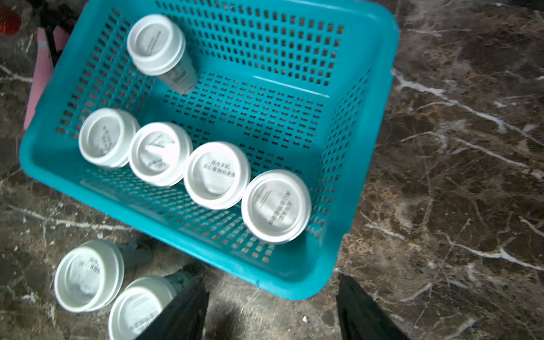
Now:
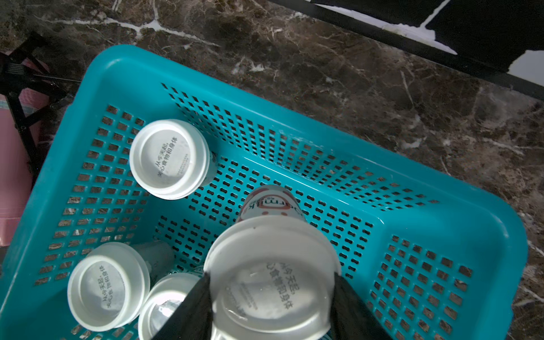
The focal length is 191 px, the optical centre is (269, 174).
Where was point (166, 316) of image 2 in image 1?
[151, 148]
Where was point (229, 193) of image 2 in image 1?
[207, 96]
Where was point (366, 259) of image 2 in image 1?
[320, 130]
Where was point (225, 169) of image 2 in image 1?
[204, 79]
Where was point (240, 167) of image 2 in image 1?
[215, 76]
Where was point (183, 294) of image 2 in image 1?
[163, 127]
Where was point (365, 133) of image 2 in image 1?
hidden
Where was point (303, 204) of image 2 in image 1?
[265, 95]
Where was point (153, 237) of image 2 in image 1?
hidden
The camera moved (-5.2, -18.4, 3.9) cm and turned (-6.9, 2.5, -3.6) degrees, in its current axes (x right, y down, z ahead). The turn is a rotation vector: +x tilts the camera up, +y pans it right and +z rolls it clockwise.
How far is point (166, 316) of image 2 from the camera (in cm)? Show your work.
Same point in image 1: (151, 148)
Lens distortion: small, but non-square pixels can throw off triangulation
Depth by eye ≈ 17.3 cm
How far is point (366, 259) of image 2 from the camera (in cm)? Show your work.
Same point in image 1: (320, 130)
Lens distortion: small, but non-square pixels can throw off triangulation
Depth by eye ≈ 23.2 cm
